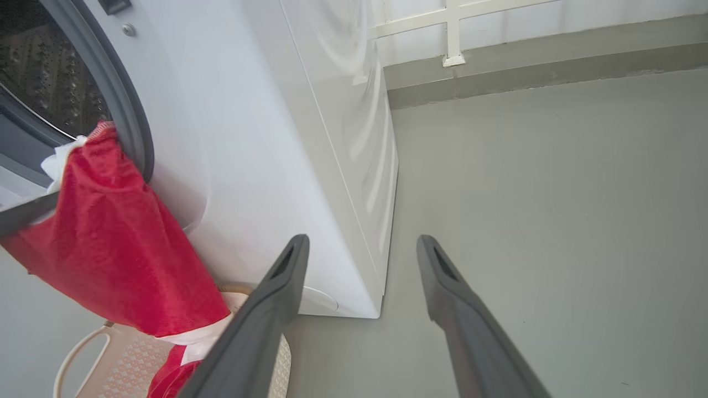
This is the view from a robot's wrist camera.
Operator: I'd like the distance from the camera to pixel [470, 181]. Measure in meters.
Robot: Approximately 0.589 meters
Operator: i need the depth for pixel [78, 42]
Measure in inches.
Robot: Approximately 7.4 inches
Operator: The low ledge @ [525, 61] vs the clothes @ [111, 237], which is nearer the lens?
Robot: The clothes
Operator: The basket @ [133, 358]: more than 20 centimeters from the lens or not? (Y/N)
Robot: Y
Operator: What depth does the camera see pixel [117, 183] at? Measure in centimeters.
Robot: Approximately 25.5 centimeters
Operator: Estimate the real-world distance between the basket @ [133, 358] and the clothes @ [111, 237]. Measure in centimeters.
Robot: Approximately 26.7 centimeters
